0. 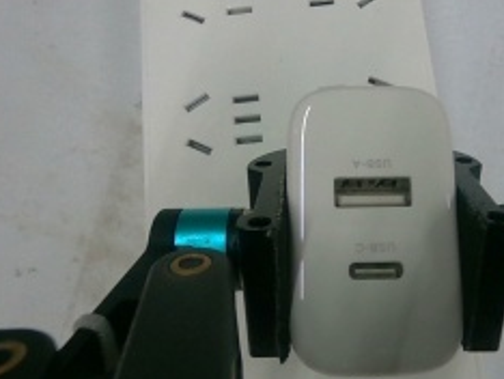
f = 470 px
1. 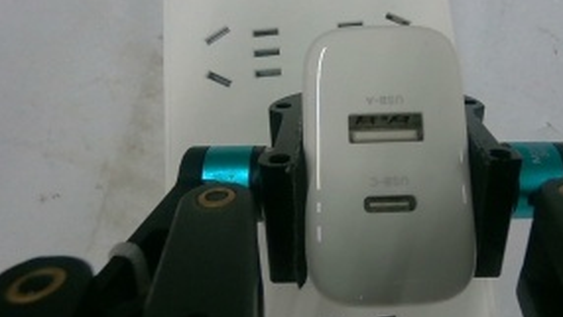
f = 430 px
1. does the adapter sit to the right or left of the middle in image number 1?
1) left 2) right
2
